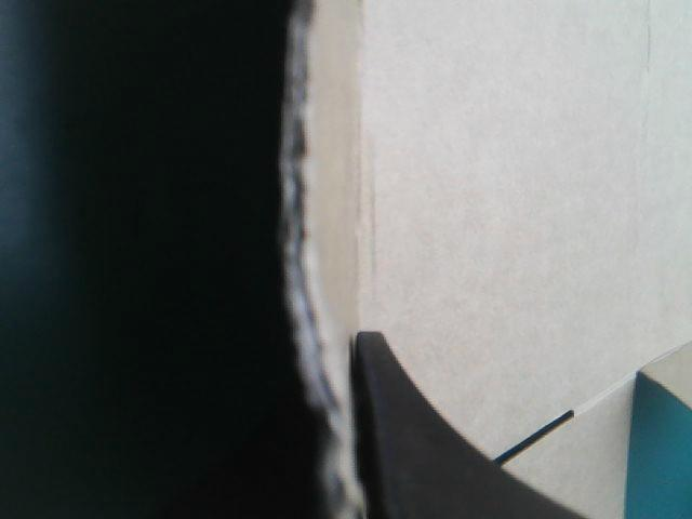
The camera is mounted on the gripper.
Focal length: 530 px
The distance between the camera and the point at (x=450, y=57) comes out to 16.7 cm.
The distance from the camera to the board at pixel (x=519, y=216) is 19.9 cm.
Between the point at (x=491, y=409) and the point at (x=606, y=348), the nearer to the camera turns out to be the point at (x=491, y=409).
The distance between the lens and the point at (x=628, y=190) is 24.8 cm.
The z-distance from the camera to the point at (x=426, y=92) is 16.2 cm.
